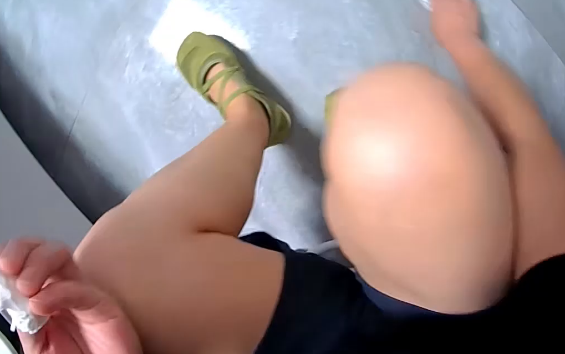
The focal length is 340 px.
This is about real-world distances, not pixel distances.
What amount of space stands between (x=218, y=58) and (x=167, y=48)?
5.67 inches

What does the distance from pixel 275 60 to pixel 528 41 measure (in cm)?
48.4

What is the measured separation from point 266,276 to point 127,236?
0.423 ft

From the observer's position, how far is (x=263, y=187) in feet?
2.139

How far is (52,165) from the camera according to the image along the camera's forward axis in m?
0.729

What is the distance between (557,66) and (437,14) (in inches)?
12.10

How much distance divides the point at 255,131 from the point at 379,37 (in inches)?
10.49

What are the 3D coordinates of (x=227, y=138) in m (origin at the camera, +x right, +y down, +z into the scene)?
(-0.072, -0.050, 0.443)

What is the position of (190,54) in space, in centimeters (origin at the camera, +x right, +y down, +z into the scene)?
(-15.8, -20.2, 53.0)

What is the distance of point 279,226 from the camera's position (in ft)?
2.238

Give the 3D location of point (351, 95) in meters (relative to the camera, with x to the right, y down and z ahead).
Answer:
(0.040, -0.048, 0.192)

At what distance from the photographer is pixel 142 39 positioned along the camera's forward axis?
23.40 inches

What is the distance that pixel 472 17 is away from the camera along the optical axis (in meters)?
0.400

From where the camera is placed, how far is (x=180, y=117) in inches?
24.83

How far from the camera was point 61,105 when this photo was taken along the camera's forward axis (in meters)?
0.674

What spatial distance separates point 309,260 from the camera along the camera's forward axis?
0.348 m

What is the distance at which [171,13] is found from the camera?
0.574 m
